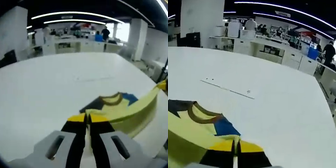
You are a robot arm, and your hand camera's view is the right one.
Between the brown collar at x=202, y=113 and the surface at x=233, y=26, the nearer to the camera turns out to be the brown collar at x=202, y=113.
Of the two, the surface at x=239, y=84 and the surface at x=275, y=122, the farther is the surface at x=239, y=84.
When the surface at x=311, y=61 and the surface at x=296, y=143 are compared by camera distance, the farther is the surface at x=311, y=61.
